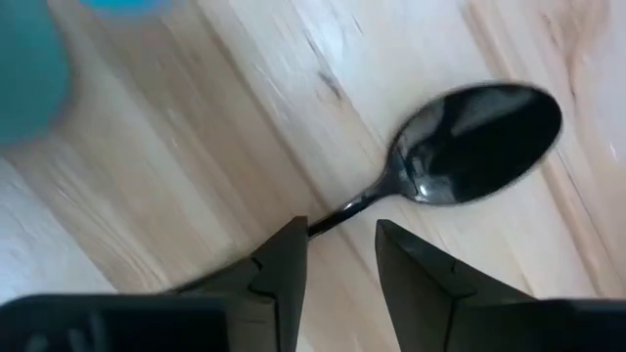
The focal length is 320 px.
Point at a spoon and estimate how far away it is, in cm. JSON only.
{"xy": [481, 133], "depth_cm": 11.0}
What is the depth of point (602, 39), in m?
0.117
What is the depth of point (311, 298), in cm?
12.0
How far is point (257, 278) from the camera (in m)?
0.064
